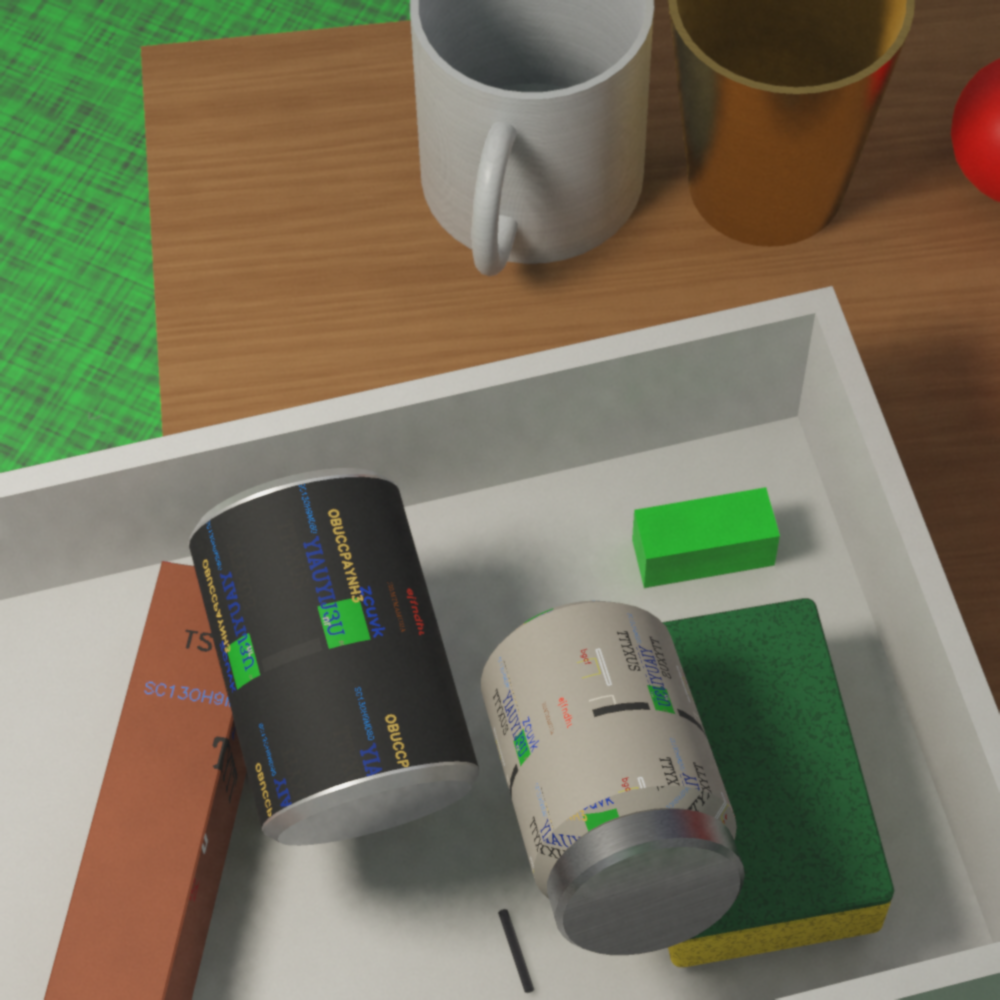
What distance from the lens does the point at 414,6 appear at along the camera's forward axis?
0.95m

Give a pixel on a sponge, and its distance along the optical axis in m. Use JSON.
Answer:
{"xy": [783, 783], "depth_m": 0.864}

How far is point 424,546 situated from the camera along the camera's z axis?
954mm

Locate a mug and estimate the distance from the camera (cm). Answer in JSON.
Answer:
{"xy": [536, 139], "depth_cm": 95.0}

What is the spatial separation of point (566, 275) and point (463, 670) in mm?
181

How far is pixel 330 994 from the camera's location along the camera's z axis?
869 mm

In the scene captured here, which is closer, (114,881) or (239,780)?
(114,881)

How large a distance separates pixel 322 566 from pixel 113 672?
0.466 ft

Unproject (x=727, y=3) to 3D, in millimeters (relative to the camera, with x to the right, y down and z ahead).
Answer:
(89, -194, 990)

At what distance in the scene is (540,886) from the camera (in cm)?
80.6

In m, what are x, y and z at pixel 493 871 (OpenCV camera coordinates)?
(-0.002, 0.130, 0.890)

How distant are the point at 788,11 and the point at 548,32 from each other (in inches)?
3.89

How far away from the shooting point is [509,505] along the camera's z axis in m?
0.96

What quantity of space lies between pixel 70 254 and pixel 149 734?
0.807 feet

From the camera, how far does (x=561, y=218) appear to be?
1.00 meters

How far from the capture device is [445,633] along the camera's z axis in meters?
0.94

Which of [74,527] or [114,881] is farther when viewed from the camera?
[74,527]

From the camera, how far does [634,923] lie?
799 millimetres
